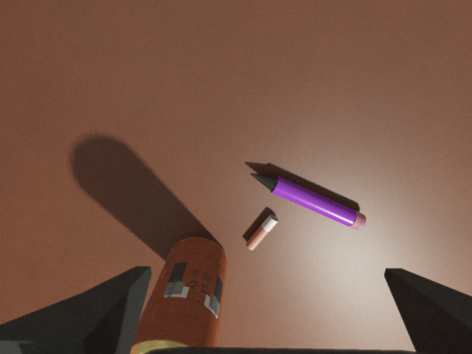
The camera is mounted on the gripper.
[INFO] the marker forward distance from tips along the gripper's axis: 12.6 centimetres
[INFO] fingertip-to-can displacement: left 5.5 centimetres, down 8.7 centimetres and forward 6.3 centimetres
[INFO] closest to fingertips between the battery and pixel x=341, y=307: the battery
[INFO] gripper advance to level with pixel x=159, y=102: 14.6 centimetres
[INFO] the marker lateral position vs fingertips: right 5.4 centimetres
